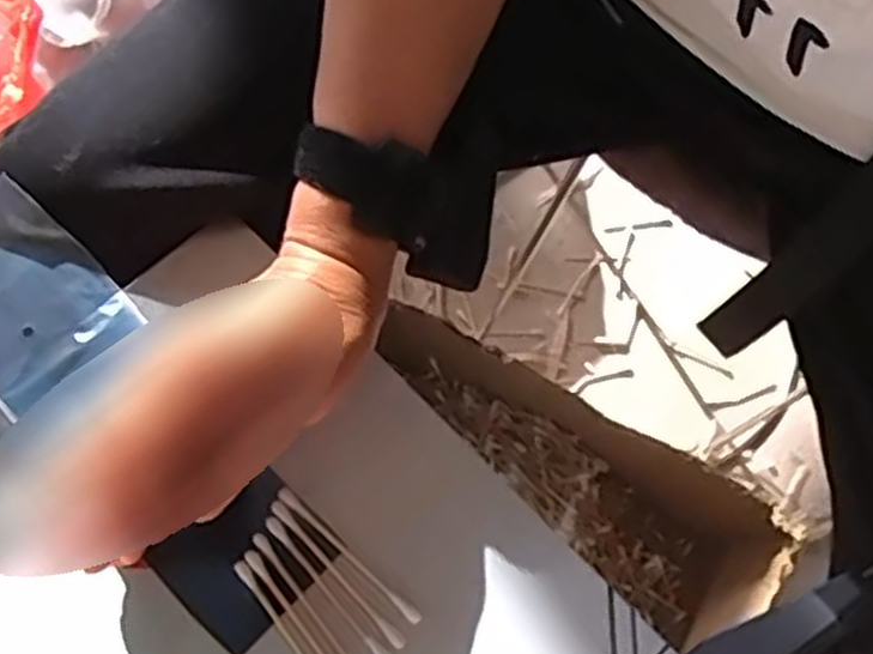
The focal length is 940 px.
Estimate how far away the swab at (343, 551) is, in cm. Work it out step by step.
Endpoints: (278, 495), (416, 624)
Real size ≈ 7.4 cm
Size in pixels = √((416 − 278)² + (624 − 495)²) = 189 px
Depth = focal length × real size / size in pixels = 940 × 7.4 / 189 = 36.8 cm
